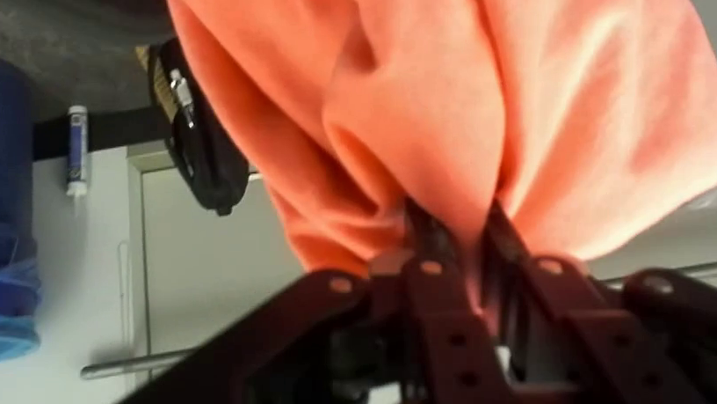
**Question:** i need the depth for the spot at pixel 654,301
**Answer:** 120 millimeters or so.

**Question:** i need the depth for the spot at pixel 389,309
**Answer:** 124 millimeters or so.

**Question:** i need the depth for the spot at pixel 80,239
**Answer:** 2256 millimeters or so.

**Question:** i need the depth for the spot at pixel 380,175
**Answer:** 165 millimeters or so.

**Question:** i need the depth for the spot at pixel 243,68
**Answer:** 177 millimeters or so.

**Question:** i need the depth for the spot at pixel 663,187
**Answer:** 182 millimeters or so.

